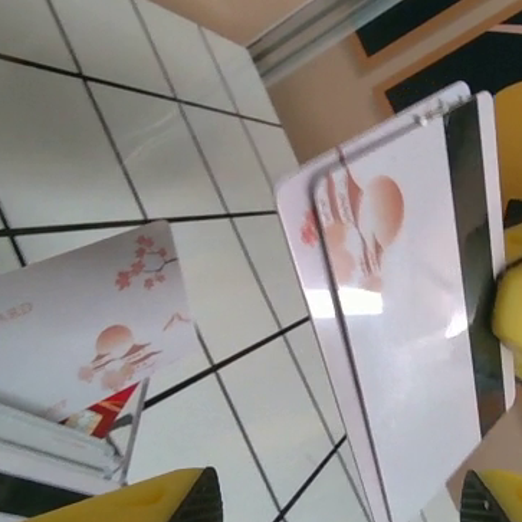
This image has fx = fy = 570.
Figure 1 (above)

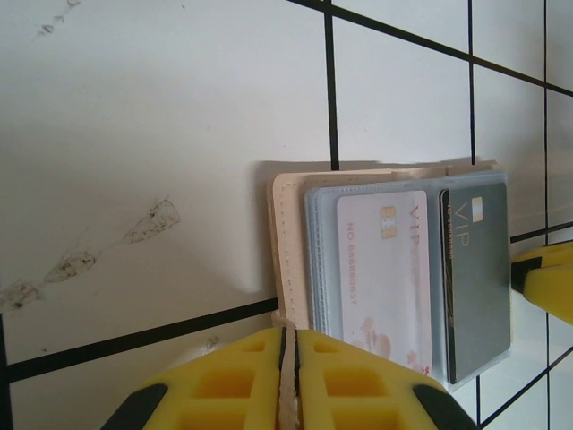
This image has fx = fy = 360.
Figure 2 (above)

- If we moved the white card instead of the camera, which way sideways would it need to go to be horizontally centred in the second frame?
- left
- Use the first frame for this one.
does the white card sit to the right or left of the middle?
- left
